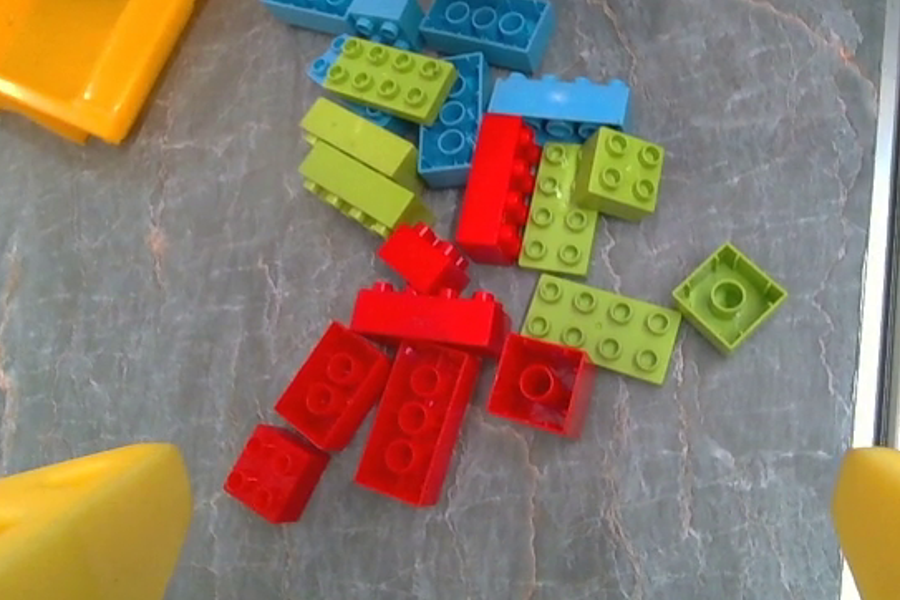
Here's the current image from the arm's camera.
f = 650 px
**Question:** After mirroring the image left-to-right, would the studs-up lime brick @ 629,335 sit to the left or right of the red lego @ 406,454?
Options: right | left
**Answer:** left

**Question:** Which side of the studs-up lime brick @ 629,335, left or right in the image, would need padding to protect it from a sideways knock against the red lego @ 406,454?
Options: right | left
**Answer:** left

**Question:** Treated as a south-up map, would the blue lego @ 503,25 lie to the south of the red lego @ 406,454?
Options: no | yes
**Answer:** yes

